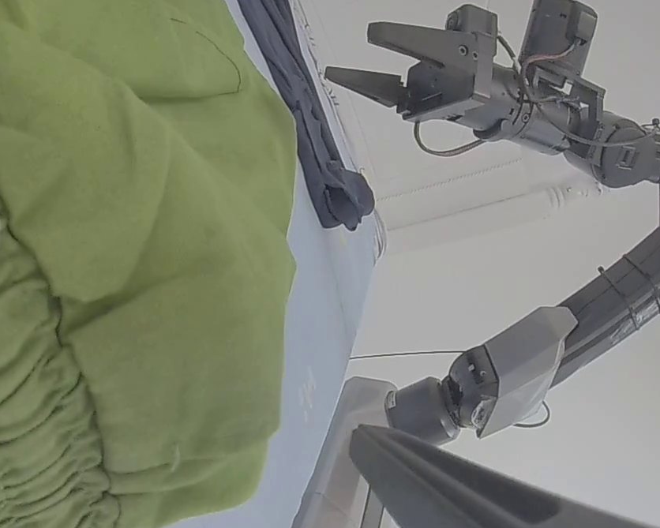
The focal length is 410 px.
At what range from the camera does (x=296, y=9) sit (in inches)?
33.40

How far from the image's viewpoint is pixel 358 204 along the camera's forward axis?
0.530 meters

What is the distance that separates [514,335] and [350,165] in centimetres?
52.1

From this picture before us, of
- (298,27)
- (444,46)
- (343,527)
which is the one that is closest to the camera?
(444,46)

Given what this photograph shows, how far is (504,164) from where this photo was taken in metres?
0.927

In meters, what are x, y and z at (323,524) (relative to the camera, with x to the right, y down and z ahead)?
(0.009, 0.229, 0.345)

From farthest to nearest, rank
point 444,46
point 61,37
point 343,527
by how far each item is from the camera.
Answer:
point 343,527 > point 444,46 > point 61,37

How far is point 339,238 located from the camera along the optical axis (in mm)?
615

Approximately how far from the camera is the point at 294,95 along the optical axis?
1.700 feet

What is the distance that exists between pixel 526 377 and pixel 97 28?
0.479 m

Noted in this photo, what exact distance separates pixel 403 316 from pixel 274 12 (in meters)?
0.551

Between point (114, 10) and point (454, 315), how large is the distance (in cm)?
70.9

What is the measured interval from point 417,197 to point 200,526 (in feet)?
2.905

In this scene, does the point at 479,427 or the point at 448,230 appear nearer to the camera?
the point at 479,427

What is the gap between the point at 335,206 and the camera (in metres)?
0.527

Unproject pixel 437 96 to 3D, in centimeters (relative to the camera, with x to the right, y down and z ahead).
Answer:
(9.1, -12.7, 32.3)

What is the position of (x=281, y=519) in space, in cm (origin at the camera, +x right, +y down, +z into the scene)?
(-2.2, 18.1, 27.2)

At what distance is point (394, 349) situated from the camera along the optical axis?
25.91 inches

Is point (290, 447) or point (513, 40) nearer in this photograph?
point (290, 447)

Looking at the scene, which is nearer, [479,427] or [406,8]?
[479,427]

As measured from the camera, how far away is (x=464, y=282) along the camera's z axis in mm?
833

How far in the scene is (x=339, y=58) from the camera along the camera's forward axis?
0.916m

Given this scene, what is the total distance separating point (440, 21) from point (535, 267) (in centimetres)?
55.2
